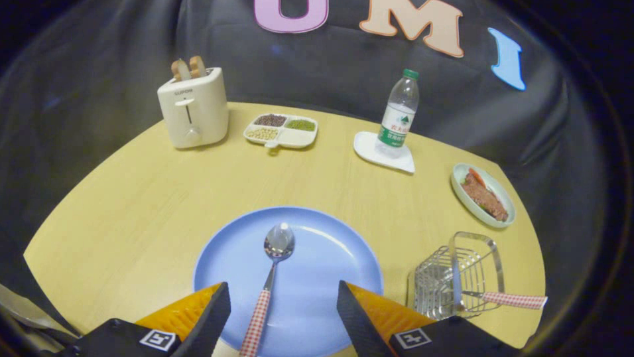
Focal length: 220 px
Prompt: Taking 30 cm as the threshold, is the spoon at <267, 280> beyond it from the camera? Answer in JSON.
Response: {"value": false}

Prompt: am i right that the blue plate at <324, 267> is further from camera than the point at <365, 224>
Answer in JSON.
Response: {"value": false}

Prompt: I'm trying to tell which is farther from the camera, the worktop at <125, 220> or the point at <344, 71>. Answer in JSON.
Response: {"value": "point at <344, 71>"}

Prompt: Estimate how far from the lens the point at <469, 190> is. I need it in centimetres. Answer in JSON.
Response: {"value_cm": 37.9}

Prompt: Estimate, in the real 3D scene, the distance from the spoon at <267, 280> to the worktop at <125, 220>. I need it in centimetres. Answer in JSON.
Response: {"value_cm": 26.4}

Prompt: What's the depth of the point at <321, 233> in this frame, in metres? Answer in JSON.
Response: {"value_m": 0.274}

